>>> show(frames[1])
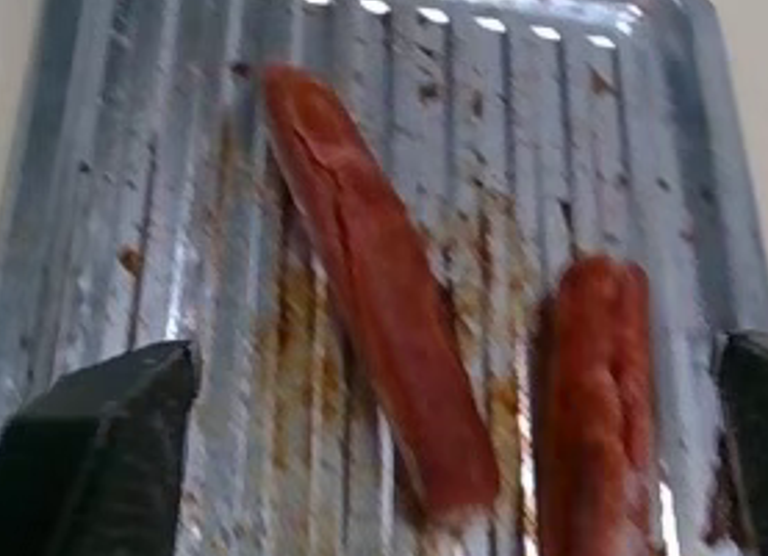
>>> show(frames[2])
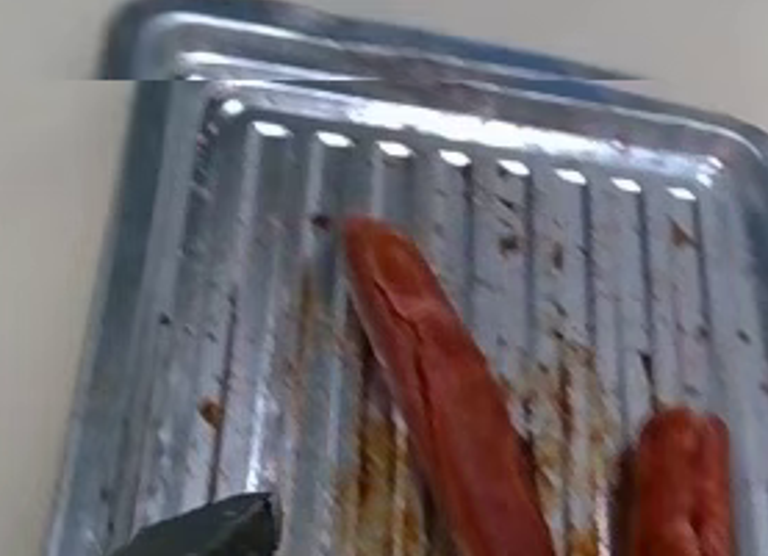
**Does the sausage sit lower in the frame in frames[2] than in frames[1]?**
Yes

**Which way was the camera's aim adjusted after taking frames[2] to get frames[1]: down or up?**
Down

